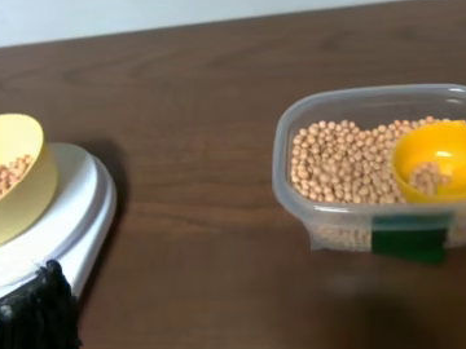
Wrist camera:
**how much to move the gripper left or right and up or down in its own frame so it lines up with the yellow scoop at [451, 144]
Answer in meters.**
right: 0.121 m / down: 0.045 m

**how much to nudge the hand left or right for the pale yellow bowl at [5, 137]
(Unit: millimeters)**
left: 228 mm

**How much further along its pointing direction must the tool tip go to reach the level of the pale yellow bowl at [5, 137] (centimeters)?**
around 25.6 cm

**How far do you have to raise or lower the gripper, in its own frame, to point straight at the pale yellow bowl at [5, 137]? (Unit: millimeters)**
down: 73 mm

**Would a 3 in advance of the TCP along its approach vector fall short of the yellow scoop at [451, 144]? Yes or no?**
yes

